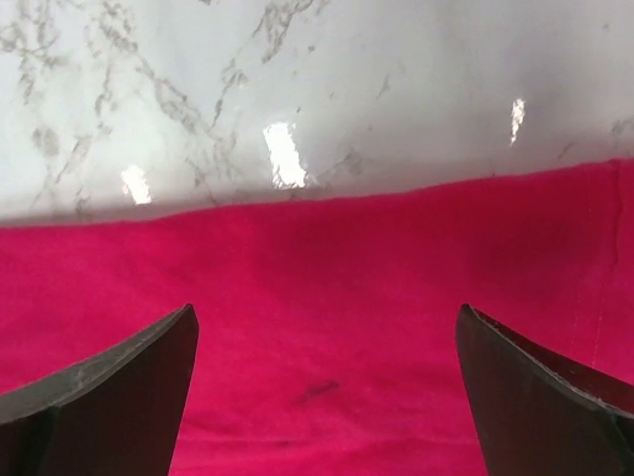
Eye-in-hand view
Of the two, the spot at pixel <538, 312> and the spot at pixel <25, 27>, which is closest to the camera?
The spot at pixel <538, 312>
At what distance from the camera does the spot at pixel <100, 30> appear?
0.185 m
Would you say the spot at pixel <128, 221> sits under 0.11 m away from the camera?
Nope
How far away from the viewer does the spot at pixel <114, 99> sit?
0.193 m
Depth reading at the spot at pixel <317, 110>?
0.172 m
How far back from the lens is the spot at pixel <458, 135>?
0.161 m
